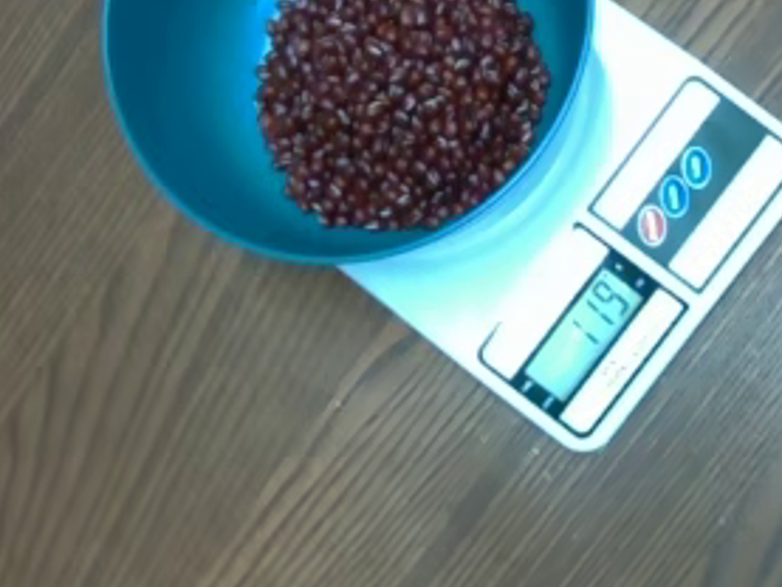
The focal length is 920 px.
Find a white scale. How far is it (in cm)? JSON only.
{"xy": [563, 294], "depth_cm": 36.4}
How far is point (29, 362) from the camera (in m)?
0.417
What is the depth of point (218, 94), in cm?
35.5
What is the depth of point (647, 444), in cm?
37.3
